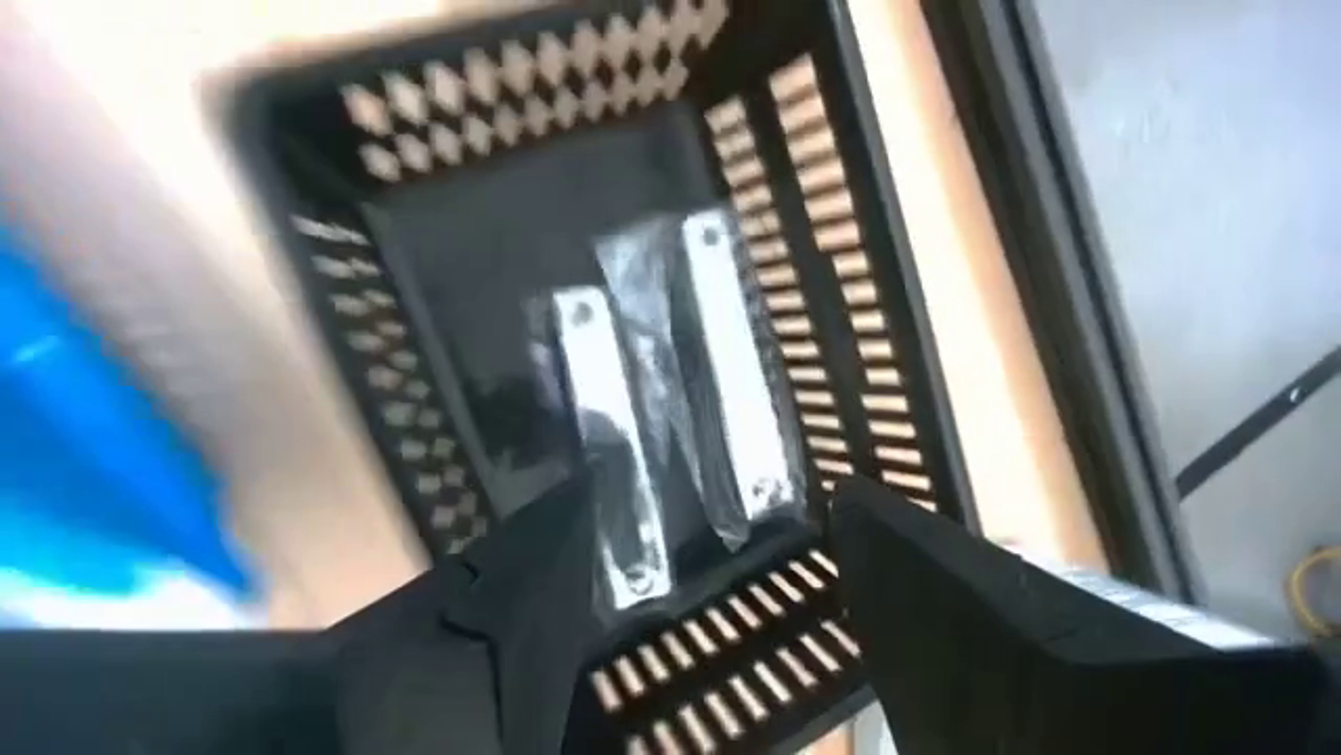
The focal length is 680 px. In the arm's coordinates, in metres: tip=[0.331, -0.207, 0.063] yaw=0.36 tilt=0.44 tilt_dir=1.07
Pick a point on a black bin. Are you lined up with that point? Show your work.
Black bin: at (839, 292)
Spot straight below the gripper: (620, 438)
Gap right in the picture ≈ 0.048 m
Gap up in the picture ≈ 0.036 m
Picture right, in the arm's axes = (cos(yaw), sin(yaw)) = (cos(0.36), sin(0.36)) = (0.936, 0.352)
Picture up, in the arm's axes = (-sin(yaw), cos(yaw)) = (-0.352, 0.936)
Move = gap right · picture right + gap up · picture up = 0.048 · (0.936, 0.352) + 0.036 · (-0.352, 0.936) = (0.032, 0.051) m
Target = tip + move = (0.331, -0.207) + (0.032, 0.051) = (0.363, -0.156) m
Length of the move = √(0.032² + 0.051²) = 0.060 m
Lined up (within 0.02 m)? 0.060 ≥ 0.02, so no
